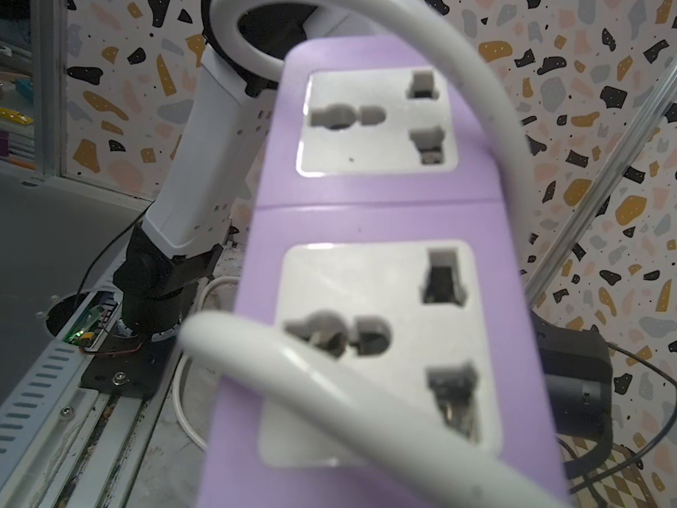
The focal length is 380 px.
Query: Tell me: the surface at (x=42, y=493) or the surface at (x=451, y=288), which is nearer the camera?
Result: the surface at (x=451, y=288)
Query: Tell me: the surface at (x=296, y=191) or the surface at (x=43, y=325), which is nearer the camera?
Result: the surface at (x=296, y=191)
Query: Tell me: the surface at (x=416, y=305) or the surface at (x=553, y=108), which is nearer the camera?
Result: the surface at (x=416, y=305)
Query: What's the distance from my viewpoint to the surface at (x=519, y=228)? A rough figure will do.
Result: about 76 mm
